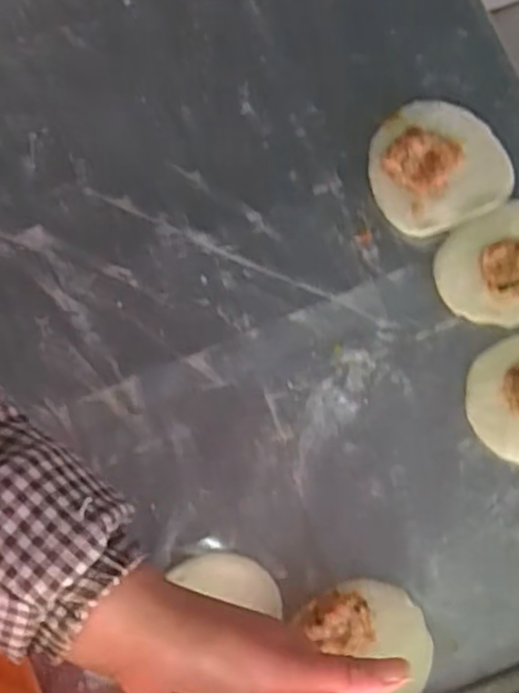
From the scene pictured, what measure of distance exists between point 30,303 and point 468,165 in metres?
0.326

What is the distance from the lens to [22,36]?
2.186 ft

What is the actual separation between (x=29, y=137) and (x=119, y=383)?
22.1 cm

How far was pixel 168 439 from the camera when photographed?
0.510 metres

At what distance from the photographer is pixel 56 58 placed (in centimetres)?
65.9

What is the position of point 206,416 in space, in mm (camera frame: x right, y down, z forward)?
(-35, 53, 512)

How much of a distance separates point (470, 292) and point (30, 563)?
356 millimetres

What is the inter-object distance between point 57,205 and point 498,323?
32.7 cm

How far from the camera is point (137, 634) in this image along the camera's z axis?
28.3 cm

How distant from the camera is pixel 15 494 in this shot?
29.0 cm

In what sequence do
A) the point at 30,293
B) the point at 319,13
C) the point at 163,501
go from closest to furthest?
the point at 163,501, the point at 30,293, the point at 319,13

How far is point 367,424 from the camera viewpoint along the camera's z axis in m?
0.496

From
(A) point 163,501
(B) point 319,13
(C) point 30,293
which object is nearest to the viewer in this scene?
(A) point 163,501

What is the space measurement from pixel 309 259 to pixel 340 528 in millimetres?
196

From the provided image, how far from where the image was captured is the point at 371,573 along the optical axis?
1.483 ft

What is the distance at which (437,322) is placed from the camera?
51.4 cm

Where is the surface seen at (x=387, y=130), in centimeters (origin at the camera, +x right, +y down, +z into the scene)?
(10.0, -15.5, 58.0)

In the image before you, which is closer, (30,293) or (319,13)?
(30,293)

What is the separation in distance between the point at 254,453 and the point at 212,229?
0.165 meters

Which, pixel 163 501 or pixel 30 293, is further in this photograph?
pixel 30 293

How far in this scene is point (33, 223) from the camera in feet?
1.895

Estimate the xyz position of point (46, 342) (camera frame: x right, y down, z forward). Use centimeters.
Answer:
(-14.3, 0.4, 53.6)
